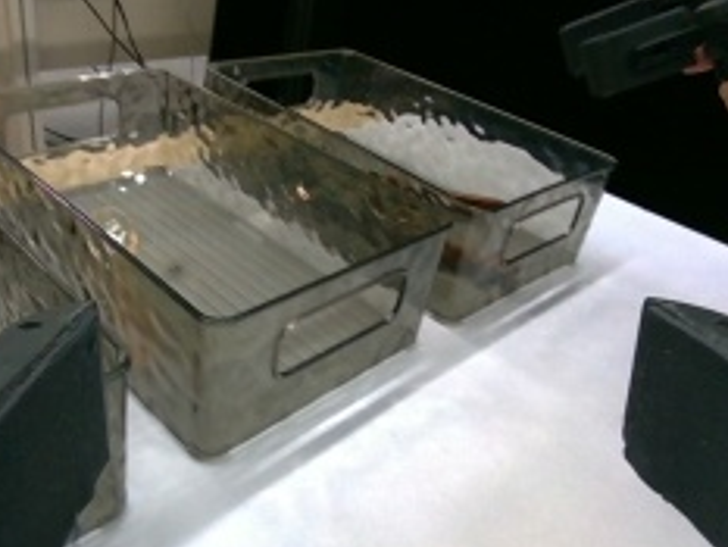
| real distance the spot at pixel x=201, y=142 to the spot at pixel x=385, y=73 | 18.3 cm |
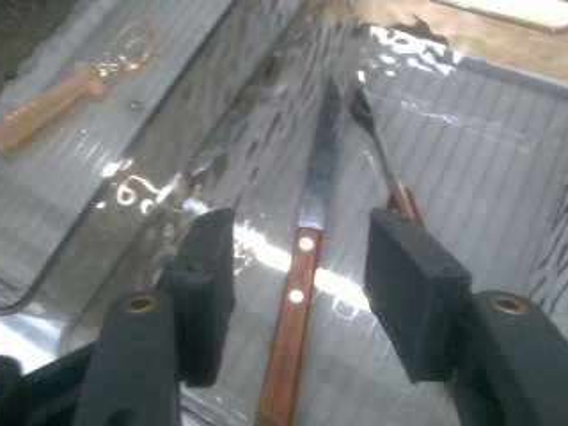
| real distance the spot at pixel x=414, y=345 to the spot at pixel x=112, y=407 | 5.6 cm |
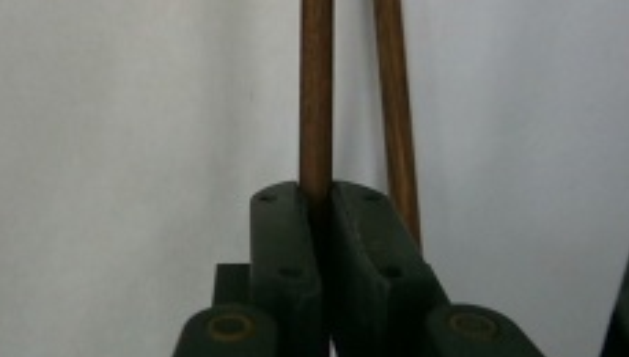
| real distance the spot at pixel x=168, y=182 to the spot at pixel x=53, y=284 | 3.4 cm |
